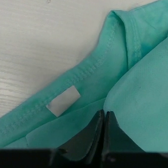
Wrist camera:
The object referred to as the white neck label @ (64, 101) is roughly 2.7 cm long.
The white neck label @ (64, 101) is approximately 1.3 cm in width.
The white neck label @ (64, 101) is at a depth of 16.1 cm.
